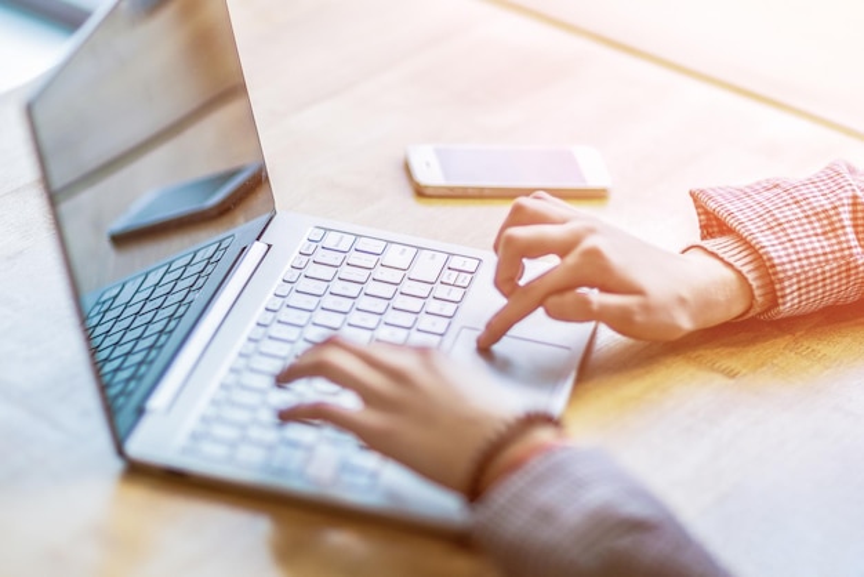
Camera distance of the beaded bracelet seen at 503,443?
84.4 centimetres
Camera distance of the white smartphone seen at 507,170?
114.0 centimetres
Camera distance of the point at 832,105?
127.9 centimetres
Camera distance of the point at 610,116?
123.1 centimetres
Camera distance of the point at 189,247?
99.8 centimetres
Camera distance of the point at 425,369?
88.6 centimetres
